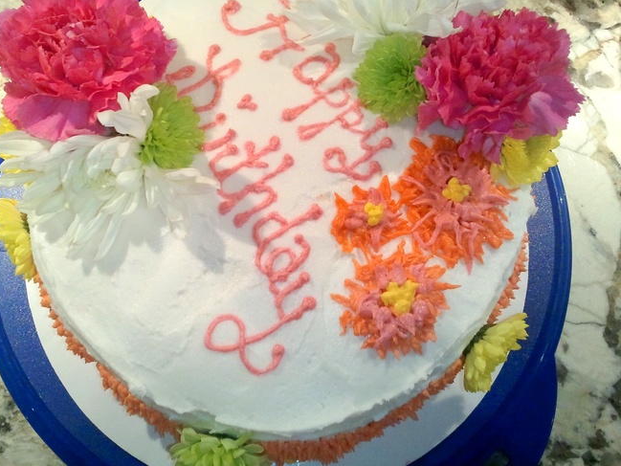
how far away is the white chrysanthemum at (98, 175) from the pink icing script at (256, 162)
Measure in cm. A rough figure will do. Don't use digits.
seven centimetres
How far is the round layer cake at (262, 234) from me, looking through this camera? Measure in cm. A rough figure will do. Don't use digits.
forty-three centimetres
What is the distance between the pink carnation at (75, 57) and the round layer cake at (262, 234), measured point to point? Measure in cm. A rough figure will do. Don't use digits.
eleven centimetres
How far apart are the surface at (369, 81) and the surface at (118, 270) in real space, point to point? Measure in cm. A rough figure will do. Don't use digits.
fourteen centimetres
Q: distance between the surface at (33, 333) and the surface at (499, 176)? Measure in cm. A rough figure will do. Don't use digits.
twenty-six centimetres
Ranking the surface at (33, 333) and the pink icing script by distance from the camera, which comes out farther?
the surface at (33, 333)
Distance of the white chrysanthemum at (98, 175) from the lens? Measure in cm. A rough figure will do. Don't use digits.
forty-one centimetres
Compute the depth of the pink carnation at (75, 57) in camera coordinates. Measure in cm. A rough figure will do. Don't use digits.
forty centimetres
